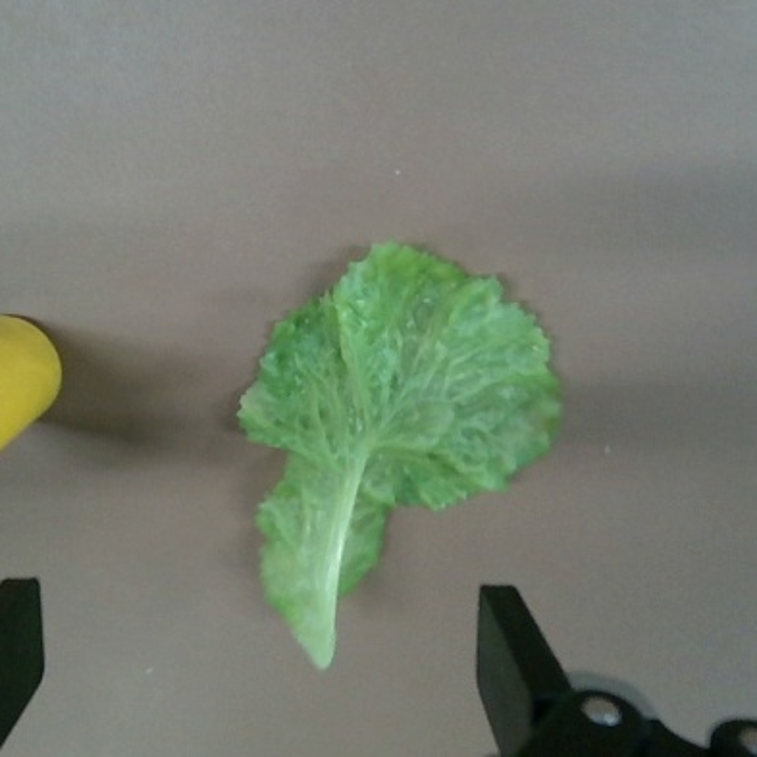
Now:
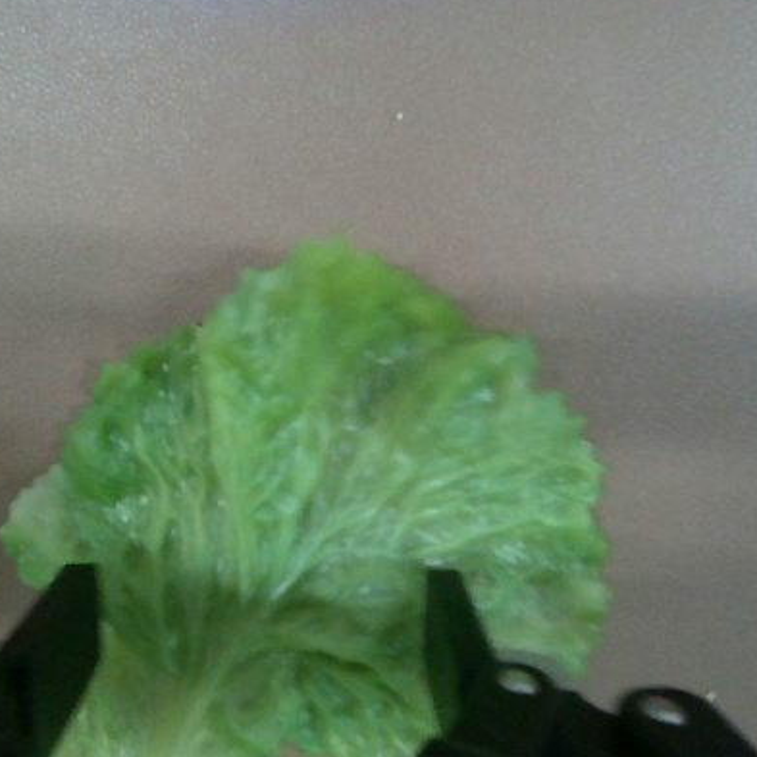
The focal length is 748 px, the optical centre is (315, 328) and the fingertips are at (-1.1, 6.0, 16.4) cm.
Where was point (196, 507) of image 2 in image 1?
[333, 390]
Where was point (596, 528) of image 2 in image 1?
[550, 373]
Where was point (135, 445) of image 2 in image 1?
[297, 365]
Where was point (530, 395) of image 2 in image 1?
[501, 305]
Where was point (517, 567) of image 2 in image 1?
[511, 400]
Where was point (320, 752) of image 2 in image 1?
[416, 502]
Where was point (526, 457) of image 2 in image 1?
[506, 339]
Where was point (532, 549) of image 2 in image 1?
[518, 389]
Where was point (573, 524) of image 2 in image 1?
[538, 372]
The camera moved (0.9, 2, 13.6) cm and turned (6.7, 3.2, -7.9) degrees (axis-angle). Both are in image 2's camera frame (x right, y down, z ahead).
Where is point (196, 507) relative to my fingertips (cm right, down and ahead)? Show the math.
Match in image 1: (333, 390)
Lens distortion: small
Corrected for the turn = (333, 390) rotated by (-6.7, -3.2, 7.9) degrees = (276, 478)
Parallax in x = 276 - 196 = 80 px
Pixels from centre = 276 - 315 = -39 px
Depth = (focal length * move right - pixels from centre * move ahead) / parallax = (748 * 0.9 - (-39) * 13.6) / 80 = (673.2 - (-530.4)) / 80 = 1203.6 / 80 = 15.0 cm
Right of the camera = (x - centre x) * depth / focal length = (196 - 315) * 15.0 / 748 = -2.4 cm
Down from the camera = (y - centre y) * depth / focal length = (507 - 328) * 15.0 / 748 = 3.6 cm
From the fingertips = (right, down, depth) - fingertips = (-2.4, 3.6, 15.0) - (-1.1, 6.0, 16.4) = (-1.3, -2.4, -1.4) cm
Would closing now pinch that exact spot? no
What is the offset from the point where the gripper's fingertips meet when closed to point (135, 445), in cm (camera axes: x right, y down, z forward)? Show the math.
Match in image 1: (297, 365)
Lens distortion: small
Corrected for the turn = (297, 365) rotated by (-6.7, -3.2, 7.9) degrees = (244, 448)
Parallax in x = 244 - 135 = 109 px
Pixels from centre = 244 - 315 = -71 px
Depth = (focal length * move right - pixels from centre * move ahead) / parallax = (748 * 0.9 - (-71) * 13.6) / 109 = (673.2 - (-965.6)) / 109 = 1638.8 / 109 = 15.0 cm
Right of the camera = (x - centre x) * depth / focal length = (135 - 315) * 15.0 / 748 = -3.6 cm
Down from the camera = (y - centre y) * depth / focal length = (445 - 328) * 15.0 / 748 = 2.3 cm
From the fingertips = (right, down, depth) - fingertips = (-3.6, 2.3, 15.0) - (-1.1, 6.0, 16.4) = (-2.5, -3.7, -1.4) cm
Would closing now pinch that exact spot? no
